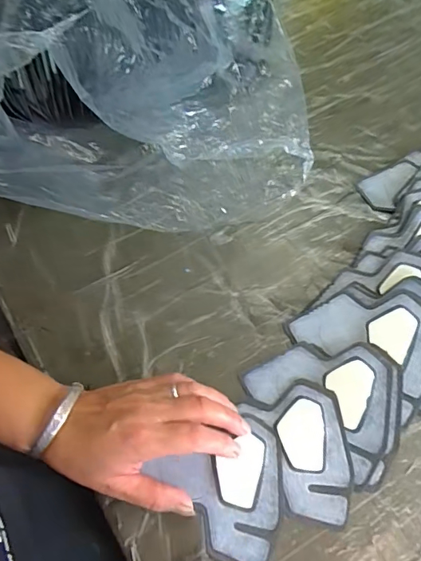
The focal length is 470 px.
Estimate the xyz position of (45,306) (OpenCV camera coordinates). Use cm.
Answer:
(-15.2, 2.5, 45.9)

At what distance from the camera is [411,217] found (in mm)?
433

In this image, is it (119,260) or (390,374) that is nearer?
(390,374)

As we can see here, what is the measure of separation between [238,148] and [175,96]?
3.07 inches

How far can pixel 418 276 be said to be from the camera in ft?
1.293

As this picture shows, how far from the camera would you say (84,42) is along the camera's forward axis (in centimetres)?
33.2

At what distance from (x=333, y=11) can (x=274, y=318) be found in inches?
18.74

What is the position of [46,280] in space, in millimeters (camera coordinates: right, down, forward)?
(-155, 1, 474)

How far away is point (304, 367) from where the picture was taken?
0.390 metres

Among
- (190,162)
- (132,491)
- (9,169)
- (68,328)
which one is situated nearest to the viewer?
(132,491)

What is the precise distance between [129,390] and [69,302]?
131 millimetres

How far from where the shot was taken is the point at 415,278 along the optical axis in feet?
1.276

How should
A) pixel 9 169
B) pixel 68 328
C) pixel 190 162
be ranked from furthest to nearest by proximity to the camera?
pixel 190 162 → pixel 68 328 → pixel 9 169

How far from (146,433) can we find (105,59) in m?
0.274

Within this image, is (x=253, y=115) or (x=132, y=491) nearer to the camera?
(x=132, y=491)

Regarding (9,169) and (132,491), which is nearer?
(132,491)

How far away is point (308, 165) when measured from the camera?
19.18 inches

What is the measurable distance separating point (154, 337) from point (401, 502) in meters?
0.246

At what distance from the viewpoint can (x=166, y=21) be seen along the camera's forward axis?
43.7cm

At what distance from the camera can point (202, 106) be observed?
49.9 cm

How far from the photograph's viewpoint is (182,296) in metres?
0.446

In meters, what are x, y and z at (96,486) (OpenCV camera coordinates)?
(-0.081, 0.151, 0.350)

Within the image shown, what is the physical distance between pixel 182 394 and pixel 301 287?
0.515ft
